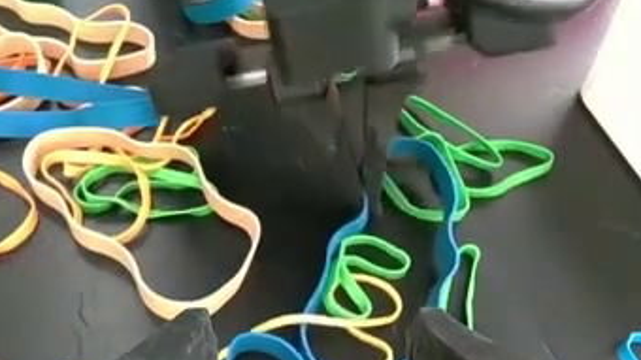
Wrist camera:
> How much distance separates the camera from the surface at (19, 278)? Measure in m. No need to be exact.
0.28
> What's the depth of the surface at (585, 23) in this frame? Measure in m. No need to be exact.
0.49
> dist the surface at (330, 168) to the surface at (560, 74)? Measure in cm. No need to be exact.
19
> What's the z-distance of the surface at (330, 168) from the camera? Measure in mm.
358
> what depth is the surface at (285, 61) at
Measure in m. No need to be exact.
0.25
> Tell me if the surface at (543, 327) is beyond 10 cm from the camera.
yes
